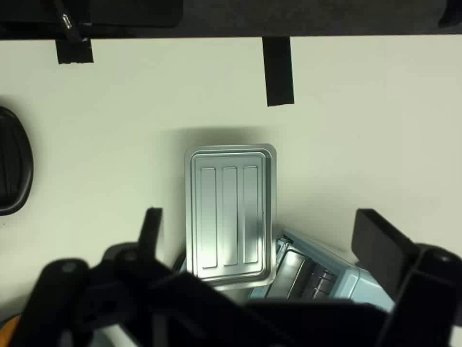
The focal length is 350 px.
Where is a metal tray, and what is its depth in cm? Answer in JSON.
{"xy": [230, 171], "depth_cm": 54.7}
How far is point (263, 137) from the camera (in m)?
0.60
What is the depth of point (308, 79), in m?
0.60
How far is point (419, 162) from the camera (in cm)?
67.7
